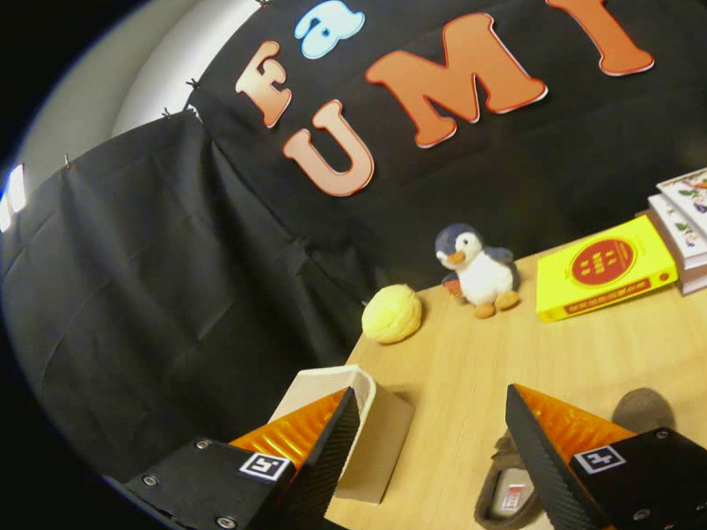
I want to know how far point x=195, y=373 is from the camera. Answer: approx. 0.847 m
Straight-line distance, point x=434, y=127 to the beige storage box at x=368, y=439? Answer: approx. 0.782 m
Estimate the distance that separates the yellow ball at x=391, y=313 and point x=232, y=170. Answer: approx. 0.951 m
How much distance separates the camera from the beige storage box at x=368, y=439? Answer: approx. 0.385 m
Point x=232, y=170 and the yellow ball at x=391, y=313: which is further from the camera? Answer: point x=232, y=170
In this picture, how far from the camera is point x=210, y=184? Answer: approx. 1.108 m
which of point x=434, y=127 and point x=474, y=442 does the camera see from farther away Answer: point x=434, y=127
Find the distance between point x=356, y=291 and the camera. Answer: approx. 1.282 m
